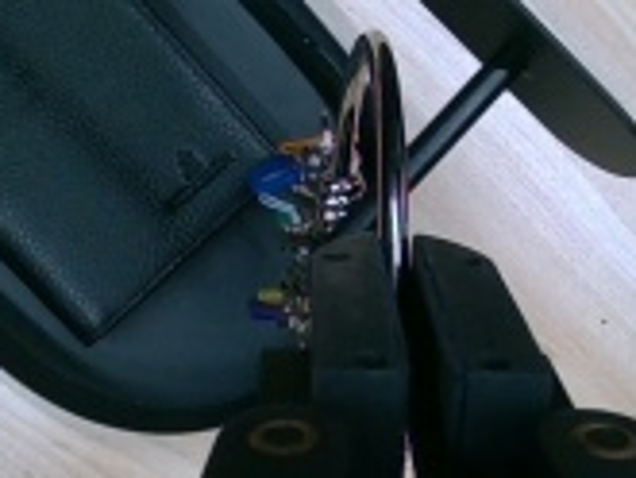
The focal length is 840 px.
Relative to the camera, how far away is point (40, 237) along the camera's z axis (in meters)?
0.281

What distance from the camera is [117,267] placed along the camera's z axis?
28.2 centimetres

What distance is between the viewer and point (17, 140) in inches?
10.91

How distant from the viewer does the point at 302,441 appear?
73mm

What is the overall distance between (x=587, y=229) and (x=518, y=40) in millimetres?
210

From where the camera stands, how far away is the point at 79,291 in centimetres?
28.2

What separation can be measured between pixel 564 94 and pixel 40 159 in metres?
0.201

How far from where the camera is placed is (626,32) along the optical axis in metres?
0.311

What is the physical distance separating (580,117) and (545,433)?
6.4 cm

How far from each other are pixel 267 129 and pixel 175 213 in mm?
44

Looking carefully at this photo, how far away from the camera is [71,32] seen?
279mm

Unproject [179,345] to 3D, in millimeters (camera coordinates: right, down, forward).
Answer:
(-50, 38, 301)

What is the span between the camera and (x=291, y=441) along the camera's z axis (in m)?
0.074

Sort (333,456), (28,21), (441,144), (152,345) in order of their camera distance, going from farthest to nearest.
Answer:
(152,345)
(28,21)
(441,144)
(333,456)

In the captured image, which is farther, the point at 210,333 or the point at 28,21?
the point at 210,333

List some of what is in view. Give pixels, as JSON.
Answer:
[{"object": "black hanger bar", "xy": [476, 5]}, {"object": "small multicoloured charm", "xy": [294, 194]}, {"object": "thin metal key ring", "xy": [371, 106]}]

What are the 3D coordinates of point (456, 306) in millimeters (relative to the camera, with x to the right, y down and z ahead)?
(16, 8, 93)
